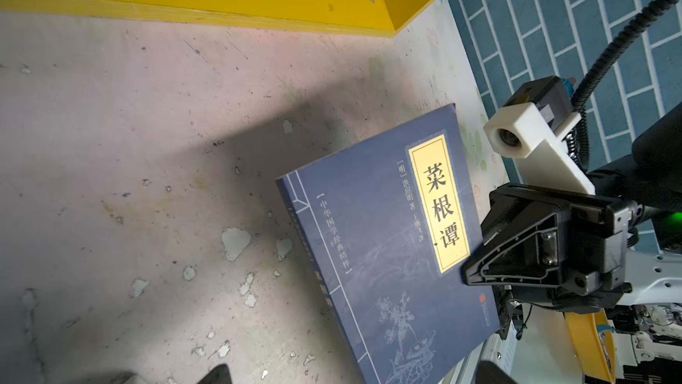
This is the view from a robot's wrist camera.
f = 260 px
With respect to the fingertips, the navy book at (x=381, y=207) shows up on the right side of the frame.
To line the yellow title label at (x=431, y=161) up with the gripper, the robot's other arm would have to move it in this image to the left.
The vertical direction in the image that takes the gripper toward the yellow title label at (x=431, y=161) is up.
